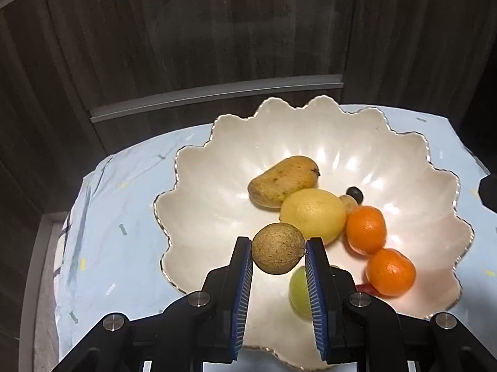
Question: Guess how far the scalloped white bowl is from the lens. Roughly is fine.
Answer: 12 inches

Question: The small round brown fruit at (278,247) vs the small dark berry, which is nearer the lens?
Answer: The small round brown fruit

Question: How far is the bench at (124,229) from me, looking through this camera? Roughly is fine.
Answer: 11 inches

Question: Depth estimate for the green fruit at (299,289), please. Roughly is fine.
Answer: 8 inches

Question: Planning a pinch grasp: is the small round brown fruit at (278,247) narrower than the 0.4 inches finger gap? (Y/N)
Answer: N

